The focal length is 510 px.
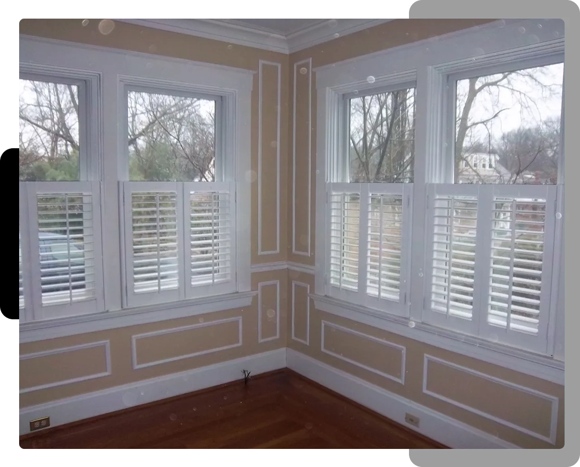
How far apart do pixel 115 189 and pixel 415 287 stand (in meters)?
1.99

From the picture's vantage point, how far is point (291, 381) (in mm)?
3932

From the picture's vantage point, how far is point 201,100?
3.70 metres

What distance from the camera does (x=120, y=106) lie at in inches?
129

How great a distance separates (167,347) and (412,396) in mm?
1705

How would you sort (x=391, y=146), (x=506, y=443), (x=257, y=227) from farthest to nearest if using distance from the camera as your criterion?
(x=257, y=227) > (x=391, y=146) > (x=506, y=443)

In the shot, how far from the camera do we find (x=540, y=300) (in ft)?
8.15

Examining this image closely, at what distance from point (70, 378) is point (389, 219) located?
2254mm

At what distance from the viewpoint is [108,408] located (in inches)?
132

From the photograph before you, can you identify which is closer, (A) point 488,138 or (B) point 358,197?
(A) point 488,138

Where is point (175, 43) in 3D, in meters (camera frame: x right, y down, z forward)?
(-0.78, -1.29, 3.47)

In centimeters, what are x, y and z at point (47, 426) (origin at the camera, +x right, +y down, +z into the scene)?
(-149, 118, 312)

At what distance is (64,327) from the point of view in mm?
3146

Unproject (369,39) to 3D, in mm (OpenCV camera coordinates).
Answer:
(521, -1265, 3324)

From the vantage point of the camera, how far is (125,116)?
335cm

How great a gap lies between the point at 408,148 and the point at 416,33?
26.8 inches

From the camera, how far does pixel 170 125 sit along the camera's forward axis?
11.7 ft

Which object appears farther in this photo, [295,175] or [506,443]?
[295,175]

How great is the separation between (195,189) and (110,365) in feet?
4.31

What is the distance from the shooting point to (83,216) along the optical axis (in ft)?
10.5

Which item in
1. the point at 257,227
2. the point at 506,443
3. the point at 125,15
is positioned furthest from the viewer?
the point at 257,227

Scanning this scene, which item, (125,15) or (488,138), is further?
(488,138)

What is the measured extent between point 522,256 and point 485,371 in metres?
0.68
